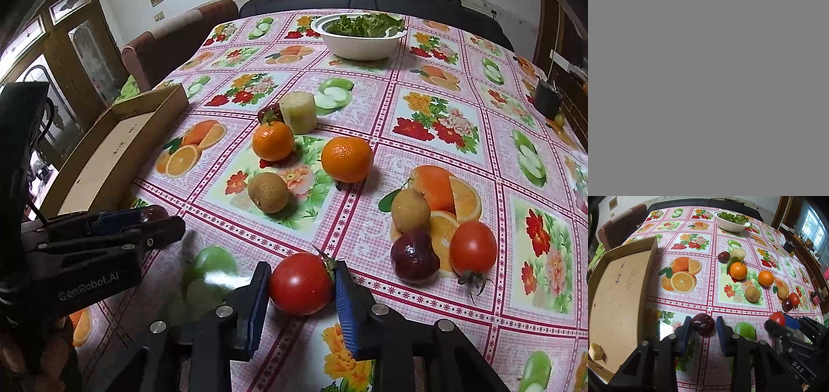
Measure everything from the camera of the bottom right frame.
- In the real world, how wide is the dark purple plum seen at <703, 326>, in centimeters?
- That'd be about 3.0 cm.
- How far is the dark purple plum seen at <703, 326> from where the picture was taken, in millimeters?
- Maybe 107 mm.
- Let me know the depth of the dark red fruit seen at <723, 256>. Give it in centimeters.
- Roughly 18.2 cm.
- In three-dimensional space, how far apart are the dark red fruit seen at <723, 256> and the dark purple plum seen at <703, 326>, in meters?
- Estimated: 0.146 m.
